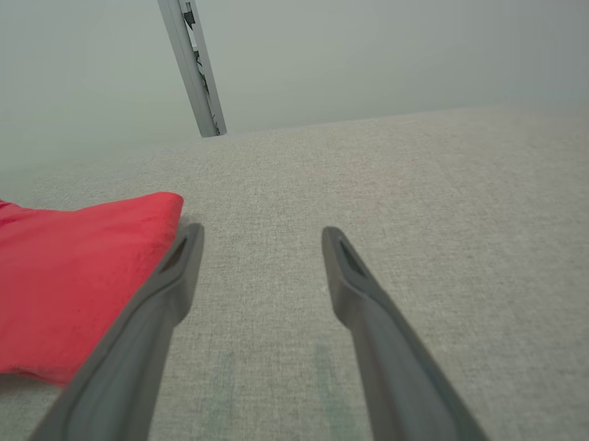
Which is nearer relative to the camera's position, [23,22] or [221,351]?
[221,351]

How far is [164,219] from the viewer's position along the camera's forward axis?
19.9cm

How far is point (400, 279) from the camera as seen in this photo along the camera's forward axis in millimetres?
178

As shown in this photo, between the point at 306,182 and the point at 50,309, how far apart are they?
0.655 feet

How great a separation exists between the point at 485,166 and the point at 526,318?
0.14 meters

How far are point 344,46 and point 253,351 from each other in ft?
1.90

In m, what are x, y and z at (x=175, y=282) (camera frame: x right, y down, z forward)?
(-0.032, 0.017, 0.078)

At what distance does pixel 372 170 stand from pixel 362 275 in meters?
0.19

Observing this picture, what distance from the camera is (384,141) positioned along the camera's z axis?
31.3 cm

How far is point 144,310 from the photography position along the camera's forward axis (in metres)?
0.07

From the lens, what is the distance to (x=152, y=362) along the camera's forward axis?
64 millimetres

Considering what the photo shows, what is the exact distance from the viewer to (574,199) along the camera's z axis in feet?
0.72

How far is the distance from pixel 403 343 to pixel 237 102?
2.117 ft

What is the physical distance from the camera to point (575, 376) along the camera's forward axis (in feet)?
0.44

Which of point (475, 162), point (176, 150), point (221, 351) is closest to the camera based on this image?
point (221, 351)

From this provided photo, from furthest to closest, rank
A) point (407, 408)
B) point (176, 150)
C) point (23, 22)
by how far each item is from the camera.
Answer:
1. point (23, 22)
2. point (176, 150)
3. point (407, 408)

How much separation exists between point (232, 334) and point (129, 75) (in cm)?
63.7

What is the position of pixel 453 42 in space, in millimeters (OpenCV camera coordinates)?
(285, -321, 557)

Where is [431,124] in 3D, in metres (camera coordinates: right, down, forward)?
(0.147, -0.104, 0.338)

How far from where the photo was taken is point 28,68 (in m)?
0.56

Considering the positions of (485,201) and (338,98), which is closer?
(485,201)

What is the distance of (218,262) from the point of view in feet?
0.65

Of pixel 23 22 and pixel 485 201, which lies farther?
pixel 23 22
